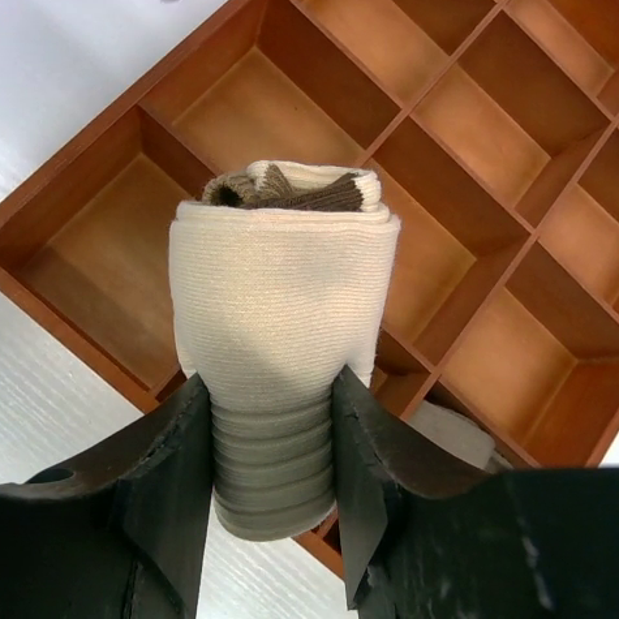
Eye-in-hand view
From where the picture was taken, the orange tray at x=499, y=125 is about 0.30 m away.
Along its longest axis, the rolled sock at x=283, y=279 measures 0.09 m.
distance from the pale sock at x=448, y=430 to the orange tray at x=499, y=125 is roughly 0.19 m
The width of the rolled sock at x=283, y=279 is 0.05 m.
